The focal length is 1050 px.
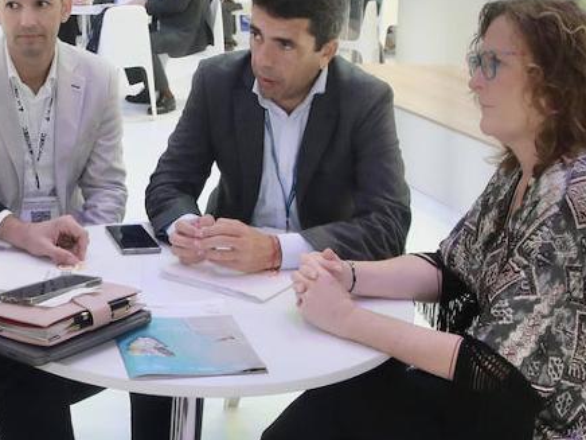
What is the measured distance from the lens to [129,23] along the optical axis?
699 centimetres

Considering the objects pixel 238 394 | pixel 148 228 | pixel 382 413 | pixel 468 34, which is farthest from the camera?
pixel 468 34

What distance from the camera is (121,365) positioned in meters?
1.61

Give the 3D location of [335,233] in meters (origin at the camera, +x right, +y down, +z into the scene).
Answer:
(0.09, 0.03, 2.36)

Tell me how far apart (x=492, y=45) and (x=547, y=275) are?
0.43 m

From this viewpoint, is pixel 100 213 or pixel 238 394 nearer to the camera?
pixel 238 394

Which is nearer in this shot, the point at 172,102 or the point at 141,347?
the point at 141,347

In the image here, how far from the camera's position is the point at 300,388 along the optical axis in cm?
161

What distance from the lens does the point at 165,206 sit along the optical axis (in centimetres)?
255

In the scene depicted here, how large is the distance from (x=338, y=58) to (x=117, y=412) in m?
1.23

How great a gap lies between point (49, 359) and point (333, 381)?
437 mm

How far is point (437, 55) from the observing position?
23.4 feet

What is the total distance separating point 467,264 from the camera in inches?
84.1

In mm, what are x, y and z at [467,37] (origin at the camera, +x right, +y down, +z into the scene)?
(1051, -1136, 6722)

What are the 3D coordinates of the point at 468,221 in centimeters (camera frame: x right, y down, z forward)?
(33, 0, 215)

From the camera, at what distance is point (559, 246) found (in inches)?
69.1

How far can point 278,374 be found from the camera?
5.34ft

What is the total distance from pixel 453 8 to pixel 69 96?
4554 millimetres

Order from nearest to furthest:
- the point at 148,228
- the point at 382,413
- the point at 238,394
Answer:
the point at 238,394
the point at 382,413
the point at 148,228

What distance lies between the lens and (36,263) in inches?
82.6

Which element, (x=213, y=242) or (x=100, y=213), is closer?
(x=213, y=242)

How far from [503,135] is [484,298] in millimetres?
320

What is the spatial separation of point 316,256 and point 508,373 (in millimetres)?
394
